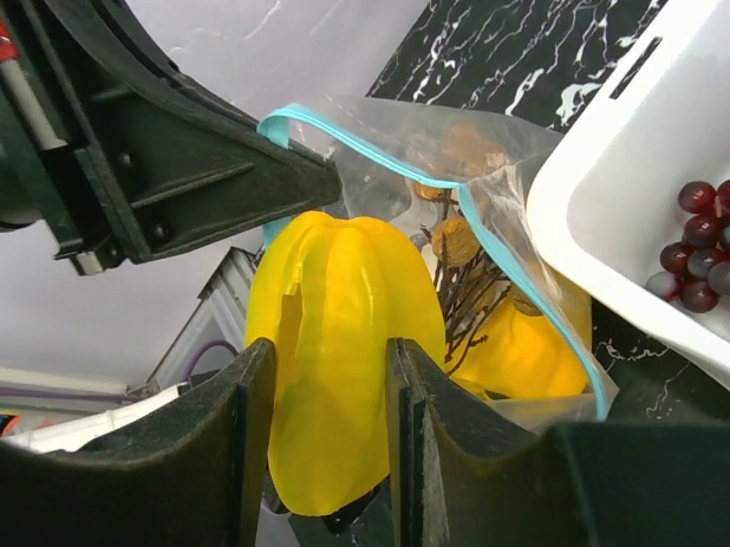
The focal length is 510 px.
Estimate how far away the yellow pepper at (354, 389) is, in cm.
14.5
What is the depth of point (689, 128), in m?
0.294
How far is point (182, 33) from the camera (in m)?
0.531
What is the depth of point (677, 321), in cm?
22.4
